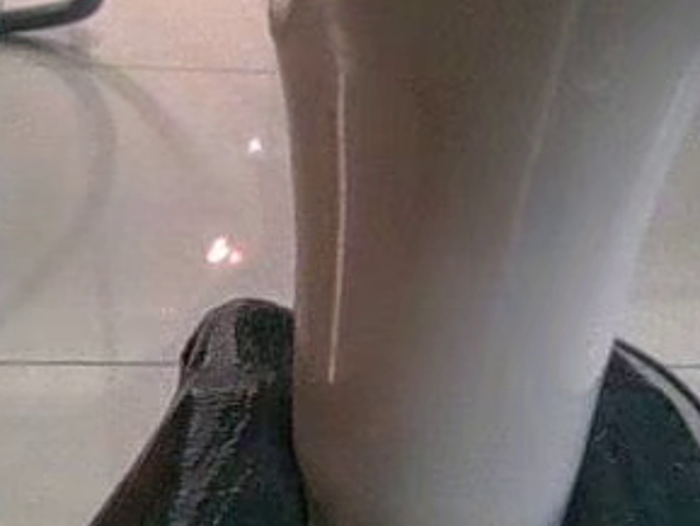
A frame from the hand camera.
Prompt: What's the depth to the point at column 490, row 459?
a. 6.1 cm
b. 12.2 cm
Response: a

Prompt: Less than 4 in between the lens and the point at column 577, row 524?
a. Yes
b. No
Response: a

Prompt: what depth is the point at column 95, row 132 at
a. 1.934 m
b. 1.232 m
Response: b

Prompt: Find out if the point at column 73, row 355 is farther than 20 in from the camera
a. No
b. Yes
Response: b

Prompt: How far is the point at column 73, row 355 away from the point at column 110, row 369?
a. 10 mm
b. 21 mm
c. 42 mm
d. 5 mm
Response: c

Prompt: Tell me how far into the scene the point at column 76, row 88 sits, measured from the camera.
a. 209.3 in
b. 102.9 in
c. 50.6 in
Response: c

